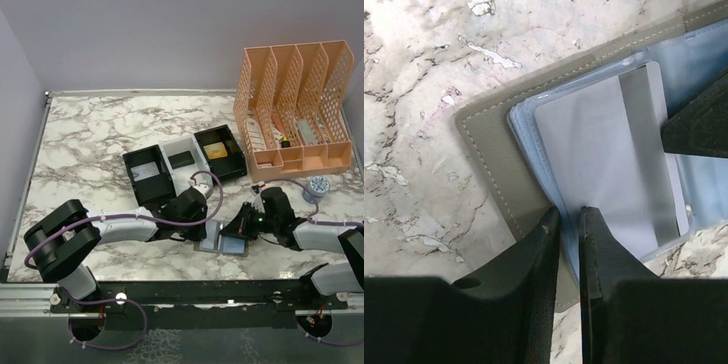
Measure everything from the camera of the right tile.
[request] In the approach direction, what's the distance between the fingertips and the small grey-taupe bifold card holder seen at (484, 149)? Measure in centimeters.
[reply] 1.3
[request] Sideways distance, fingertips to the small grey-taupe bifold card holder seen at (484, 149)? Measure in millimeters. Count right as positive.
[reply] -33
